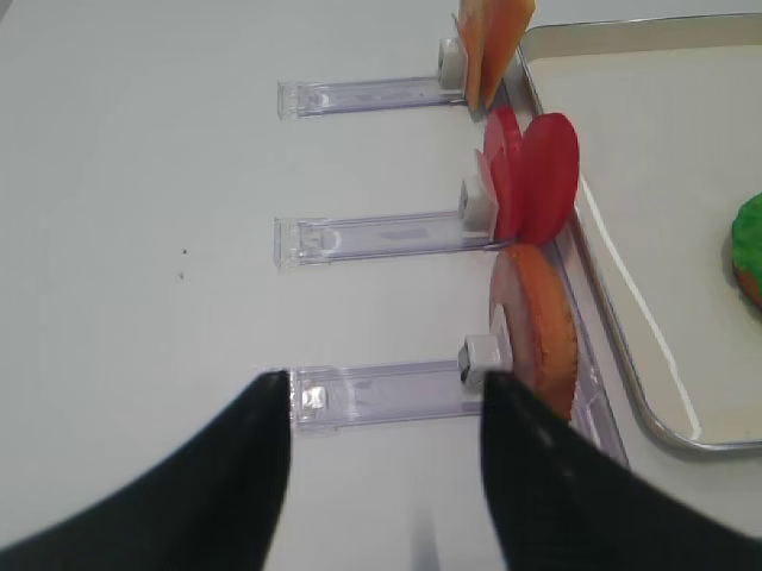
**Forward gap along the gripper's pointing direction between gripper tips and the tomato slices at (535, 180)? Answer in centimeters.**
23.7

**If the gripper were to line up with the tomato slices at (535, 180), would it shift left or right?**
right

